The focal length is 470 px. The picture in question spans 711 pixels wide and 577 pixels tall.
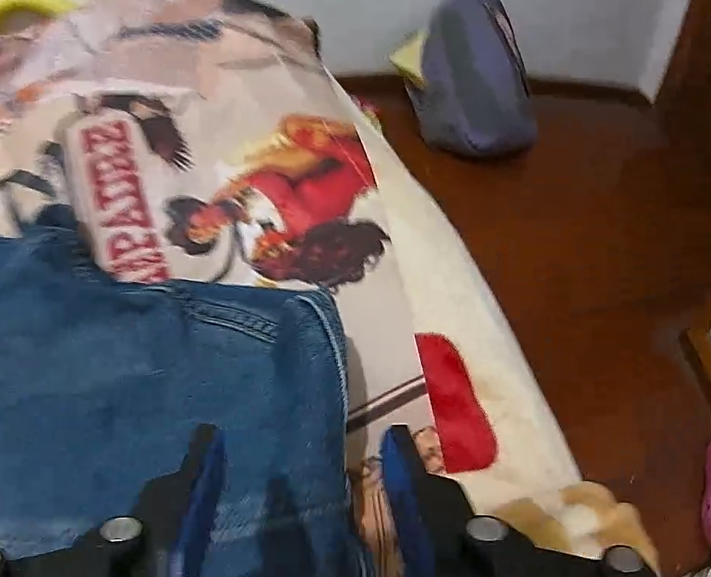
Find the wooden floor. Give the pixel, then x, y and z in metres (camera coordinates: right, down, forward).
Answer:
[580, 244], at (0.562, -0.116, 1.087)

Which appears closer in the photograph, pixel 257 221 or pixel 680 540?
pixel 257 221

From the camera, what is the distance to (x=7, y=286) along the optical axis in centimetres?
20.6

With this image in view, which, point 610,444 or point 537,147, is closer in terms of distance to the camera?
point 610,444

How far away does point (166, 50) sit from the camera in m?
0.407

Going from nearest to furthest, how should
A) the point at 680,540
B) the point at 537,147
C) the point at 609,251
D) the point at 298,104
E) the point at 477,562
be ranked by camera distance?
the point at 477,562 → the point at 298,104 → the point at 680,540 → the point at 609,251 → the point at 537,147

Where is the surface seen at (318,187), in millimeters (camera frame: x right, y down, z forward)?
(-28, -78, 362)

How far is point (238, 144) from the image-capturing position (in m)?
0.372

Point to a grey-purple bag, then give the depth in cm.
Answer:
(474, 84), 114.2 cm

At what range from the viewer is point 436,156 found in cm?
122.5

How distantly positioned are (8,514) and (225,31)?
49.3 cm

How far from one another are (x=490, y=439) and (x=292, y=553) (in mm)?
133

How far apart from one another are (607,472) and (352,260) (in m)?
0.729

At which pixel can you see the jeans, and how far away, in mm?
(3, 429), 167 mm

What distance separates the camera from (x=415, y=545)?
0.082 meters

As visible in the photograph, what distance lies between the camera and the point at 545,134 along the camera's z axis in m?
1.375

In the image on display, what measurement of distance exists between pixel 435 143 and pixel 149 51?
3.070 feet

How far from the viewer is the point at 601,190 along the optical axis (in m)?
1.239

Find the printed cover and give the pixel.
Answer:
(197, 184)

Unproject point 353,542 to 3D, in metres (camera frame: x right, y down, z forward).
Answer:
(0.001, 0.101, 0.171)

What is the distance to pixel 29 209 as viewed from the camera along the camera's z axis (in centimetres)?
30.0
